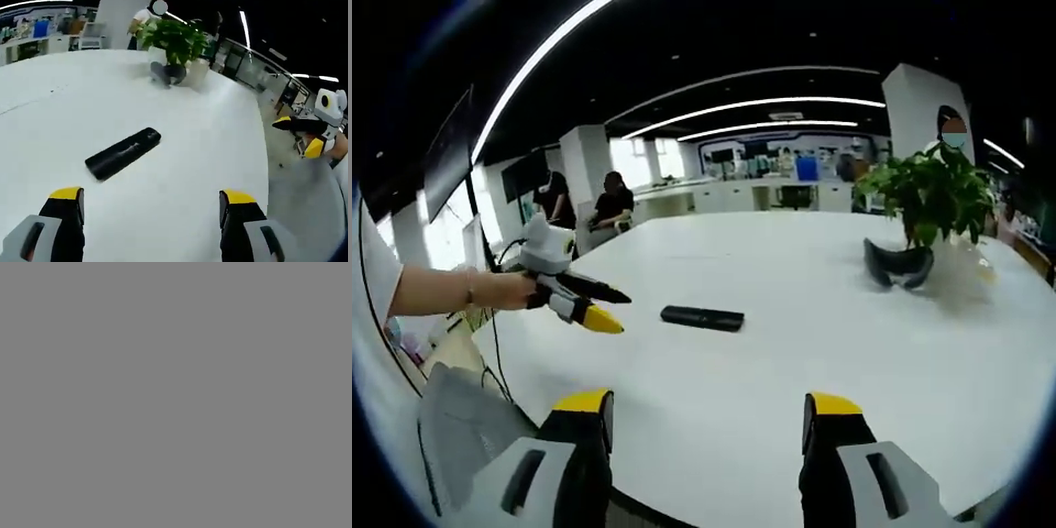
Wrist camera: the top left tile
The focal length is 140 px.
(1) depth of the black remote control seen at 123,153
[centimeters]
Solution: 21.7 cm.
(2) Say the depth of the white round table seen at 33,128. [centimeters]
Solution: 21.0 cm.
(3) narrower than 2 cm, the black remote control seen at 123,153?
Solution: No.
